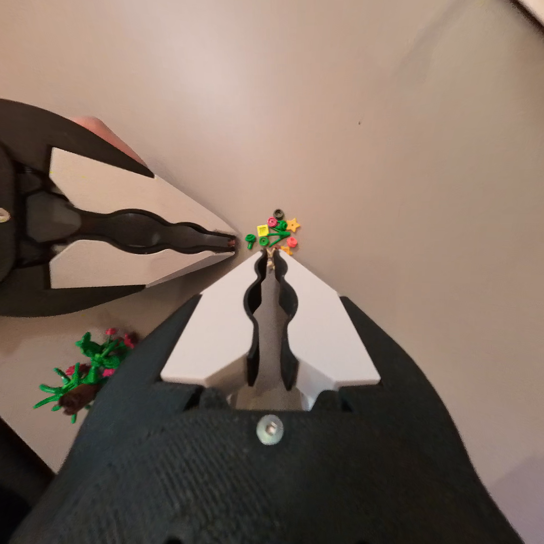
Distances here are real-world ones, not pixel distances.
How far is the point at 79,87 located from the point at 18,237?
0.159 meters

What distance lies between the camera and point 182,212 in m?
0.137

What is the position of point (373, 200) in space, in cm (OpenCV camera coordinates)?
(7.2, -5.1, 16.3)

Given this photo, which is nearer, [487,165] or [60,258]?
[60,258]

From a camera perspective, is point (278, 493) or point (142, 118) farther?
point (142, 118)

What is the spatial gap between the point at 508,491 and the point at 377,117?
29.0 cm

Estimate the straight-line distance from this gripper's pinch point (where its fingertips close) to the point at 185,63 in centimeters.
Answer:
15.5

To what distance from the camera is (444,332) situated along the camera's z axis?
16.6 cm

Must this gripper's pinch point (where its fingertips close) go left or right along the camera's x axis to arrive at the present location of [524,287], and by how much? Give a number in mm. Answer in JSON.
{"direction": "right", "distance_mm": 172}

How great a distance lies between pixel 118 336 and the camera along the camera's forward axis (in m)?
0.200

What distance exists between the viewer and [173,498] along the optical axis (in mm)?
41

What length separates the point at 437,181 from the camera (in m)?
0.156

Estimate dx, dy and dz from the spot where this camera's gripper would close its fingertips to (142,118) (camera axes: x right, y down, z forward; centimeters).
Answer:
(-10.0, -10.5, 2.5)

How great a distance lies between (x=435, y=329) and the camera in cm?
16.6

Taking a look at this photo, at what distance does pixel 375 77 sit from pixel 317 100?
0.040 meters

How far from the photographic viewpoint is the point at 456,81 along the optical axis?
0.489 ft

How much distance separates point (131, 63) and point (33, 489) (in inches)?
15.67

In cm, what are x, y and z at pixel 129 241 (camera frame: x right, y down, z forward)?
(-11.7, -2.5, 18.8)

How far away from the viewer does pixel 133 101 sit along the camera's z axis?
17.7 centimetres

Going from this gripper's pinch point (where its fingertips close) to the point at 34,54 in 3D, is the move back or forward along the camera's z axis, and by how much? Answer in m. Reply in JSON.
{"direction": "forward", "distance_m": 0.030}

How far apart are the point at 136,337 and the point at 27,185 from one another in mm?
137

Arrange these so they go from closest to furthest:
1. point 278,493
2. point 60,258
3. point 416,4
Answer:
point 278,493 < point 60,258 < point 416,4

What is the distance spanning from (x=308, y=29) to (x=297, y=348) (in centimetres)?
20.9

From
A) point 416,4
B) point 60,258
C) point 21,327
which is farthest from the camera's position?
point 21,327

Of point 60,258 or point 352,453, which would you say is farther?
point 60,258

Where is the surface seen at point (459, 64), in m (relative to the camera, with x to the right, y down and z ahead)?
(0.121, -0.134, 0.148)

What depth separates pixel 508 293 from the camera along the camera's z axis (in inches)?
6.20
